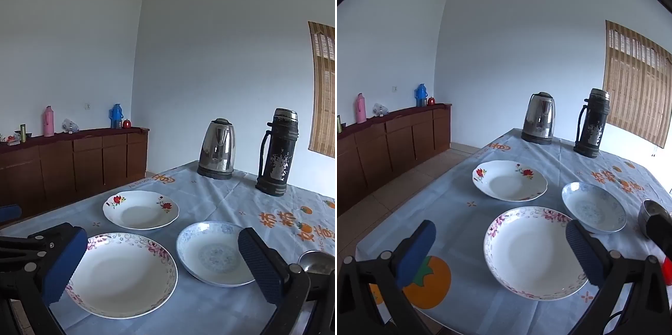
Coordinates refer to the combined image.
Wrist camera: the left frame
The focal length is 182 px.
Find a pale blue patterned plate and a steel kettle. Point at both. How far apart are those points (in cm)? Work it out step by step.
Pale blue patterned plate: at (215, 253), depth ≈ 31.8 cm
Steel kettle: at (217, 149), depth ≈ 72.4 cm
Offset across the image ≈ 28.5 cm
Depth offset = 72.4 - 31.8 = 40.6 cm
Straight-line distance = √(offset across the image² + depth offset²) = √(28.5² + 40.6²) = 49.6 cm
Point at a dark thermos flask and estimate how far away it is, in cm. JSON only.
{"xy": [277, 153], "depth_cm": 56.7}
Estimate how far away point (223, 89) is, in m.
1.84
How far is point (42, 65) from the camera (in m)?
1.53
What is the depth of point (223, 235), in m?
0.36
